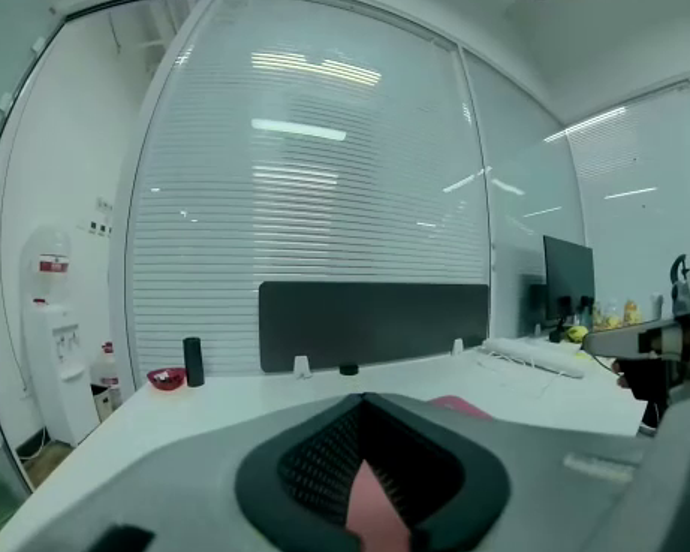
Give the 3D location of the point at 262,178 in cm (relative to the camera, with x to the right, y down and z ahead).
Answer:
(-22.5, -26.6, 57.6)

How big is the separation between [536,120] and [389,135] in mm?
1283

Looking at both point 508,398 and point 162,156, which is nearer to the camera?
point 508,398

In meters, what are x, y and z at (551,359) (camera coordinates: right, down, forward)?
(0.596, 0.239, 0.486)

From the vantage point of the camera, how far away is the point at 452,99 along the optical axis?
0.799 m

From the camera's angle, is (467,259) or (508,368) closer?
(508,368)

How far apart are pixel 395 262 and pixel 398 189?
24.1 cm

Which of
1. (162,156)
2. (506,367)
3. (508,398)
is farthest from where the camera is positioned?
(506,367)

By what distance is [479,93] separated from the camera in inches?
33.90

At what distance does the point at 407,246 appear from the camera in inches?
27.63

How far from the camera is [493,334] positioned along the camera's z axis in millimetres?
814

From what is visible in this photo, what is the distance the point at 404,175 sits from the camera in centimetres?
70.6

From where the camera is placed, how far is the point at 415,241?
0.710 metres

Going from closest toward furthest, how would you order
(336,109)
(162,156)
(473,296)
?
(162,156) → (336,109) → (473,296)

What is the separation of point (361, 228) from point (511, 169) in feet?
2.883

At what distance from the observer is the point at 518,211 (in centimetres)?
89.8

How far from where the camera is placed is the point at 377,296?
62.7cm

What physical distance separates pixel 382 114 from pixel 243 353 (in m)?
0.874

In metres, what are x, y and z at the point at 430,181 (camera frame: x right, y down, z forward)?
(0.297, -0.335, 0.736)

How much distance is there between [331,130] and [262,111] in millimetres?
216

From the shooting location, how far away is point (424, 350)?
2.218ft

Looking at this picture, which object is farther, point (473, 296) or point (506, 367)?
point (473, 296)

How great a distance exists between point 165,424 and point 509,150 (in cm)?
157.9
